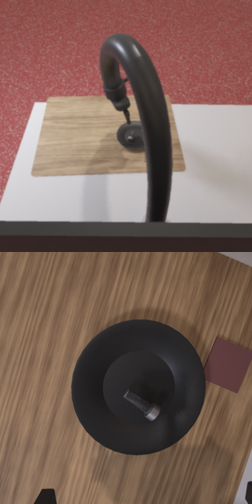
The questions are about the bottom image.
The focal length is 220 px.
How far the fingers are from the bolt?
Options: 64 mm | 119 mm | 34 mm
119 mm
